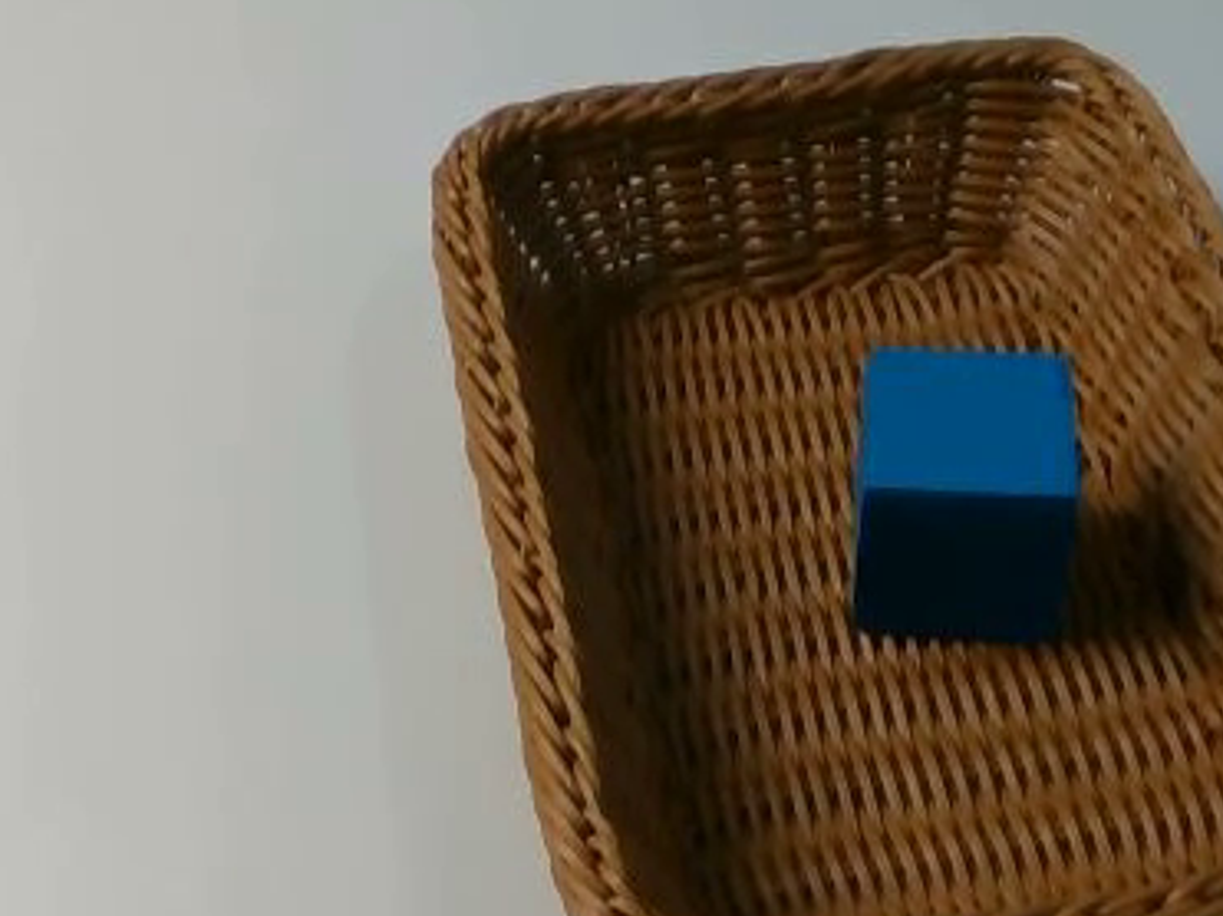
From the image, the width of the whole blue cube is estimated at 5.0 cm.
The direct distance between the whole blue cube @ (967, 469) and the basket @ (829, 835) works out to 9.1 cm.
